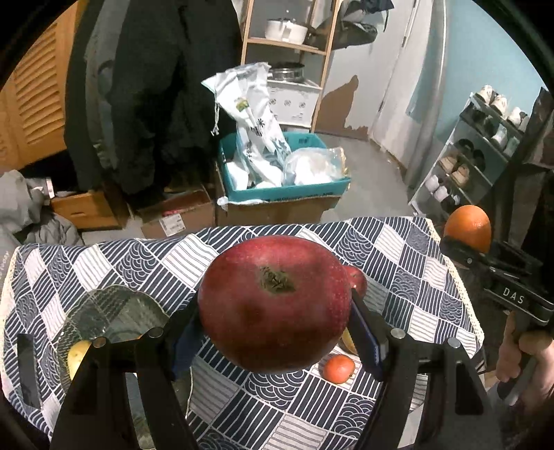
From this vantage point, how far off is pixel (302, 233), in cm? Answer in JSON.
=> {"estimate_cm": 38.8}
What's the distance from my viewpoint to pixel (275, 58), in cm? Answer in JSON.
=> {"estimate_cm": 69.2}
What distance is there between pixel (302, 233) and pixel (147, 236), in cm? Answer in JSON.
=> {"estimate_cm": 53.4}
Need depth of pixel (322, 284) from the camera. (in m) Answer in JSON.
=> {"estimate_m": 0.076}
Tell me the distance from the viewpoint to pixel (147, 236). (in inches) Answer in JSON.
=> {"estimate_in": 24.5}
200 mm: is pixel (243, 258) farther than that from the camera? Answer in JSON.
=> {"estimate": false}
